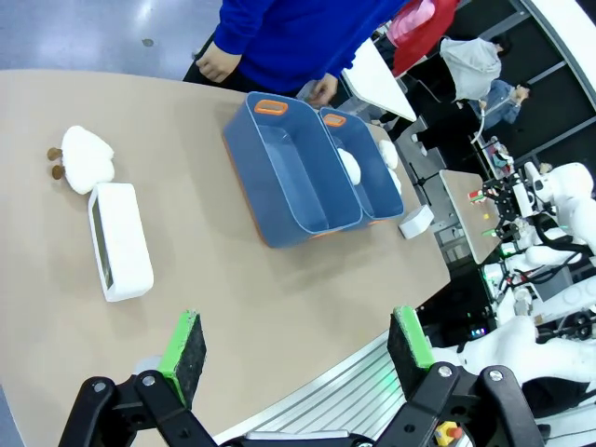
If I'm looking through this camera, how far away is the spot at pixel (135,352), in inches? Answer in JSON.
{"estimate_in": 14.5}
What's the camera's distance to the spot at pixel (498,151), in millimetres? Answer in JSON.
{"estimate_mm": 4128}
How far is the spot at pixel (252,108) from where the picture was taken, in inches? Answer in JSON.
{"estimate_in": 24.2}
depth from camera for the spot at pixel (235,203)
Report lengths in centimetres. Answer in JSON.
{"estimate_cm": 57.0}
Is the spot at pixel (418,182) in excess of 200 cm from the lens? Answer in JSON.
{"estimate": true}
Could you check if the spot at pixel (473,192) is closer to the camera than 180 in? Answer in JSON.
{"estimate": true}
